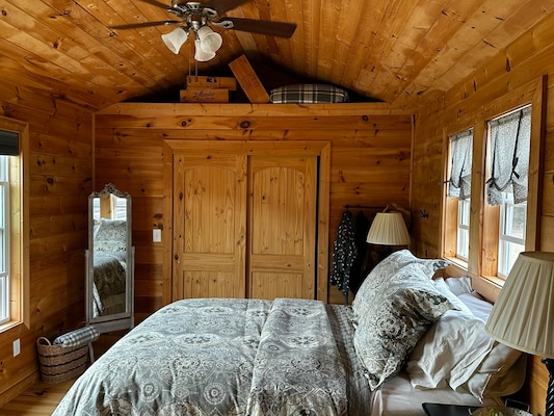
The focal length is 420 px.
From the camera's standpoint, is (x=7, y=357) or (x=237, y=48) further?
(x=237, y=48)

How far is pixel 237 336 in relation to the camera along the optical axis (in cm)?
236

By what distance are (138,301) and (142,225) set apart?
79 centimetres

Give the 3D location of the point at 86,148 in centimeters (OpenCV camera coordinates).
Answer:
(-188, -59, 415)

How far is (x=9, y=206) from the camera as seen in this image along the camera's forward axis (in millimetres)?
3128

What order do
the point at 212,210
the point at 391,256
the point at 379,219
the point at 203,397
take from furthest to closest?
1. the point at 212,210
2. the point at 379,219
3. the point at 391,256
4. the point at 203,397

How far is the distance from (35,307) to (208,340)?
1.90 meters

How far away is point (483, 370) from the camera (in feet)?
5.91

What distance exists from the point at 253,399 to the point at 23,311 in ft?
7.56

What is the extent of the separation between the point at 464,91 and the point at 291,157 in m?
1.80

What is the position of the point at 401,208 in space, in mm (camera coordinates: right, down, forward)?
(1192, 5, 4106)

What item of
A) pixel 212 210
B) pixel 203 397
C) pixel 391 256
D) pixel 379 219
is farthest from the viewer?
pixel 212 210

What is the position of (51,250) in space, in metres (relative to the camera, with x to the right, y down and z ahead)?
(-1.91, 0.36, 3.54)

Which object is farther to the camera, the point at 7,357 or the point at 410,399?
the point at 7,357

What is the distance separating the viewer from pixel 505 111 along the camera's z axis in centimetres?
221

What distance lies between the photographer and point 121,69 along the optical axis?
3.51 metres

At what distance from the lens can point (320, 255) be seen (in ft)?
13.9

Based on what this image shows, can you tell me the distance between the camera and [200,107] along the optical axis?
13.8 ft

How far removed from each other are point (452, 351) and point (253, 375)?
0.89m

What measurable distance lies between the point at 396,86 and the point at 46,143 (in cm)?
292

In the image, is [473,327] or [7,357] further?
[7,357]

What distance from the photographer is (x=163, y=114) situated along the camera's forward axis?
4.24 m

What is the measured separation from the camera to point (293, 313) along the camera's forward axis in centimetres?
278
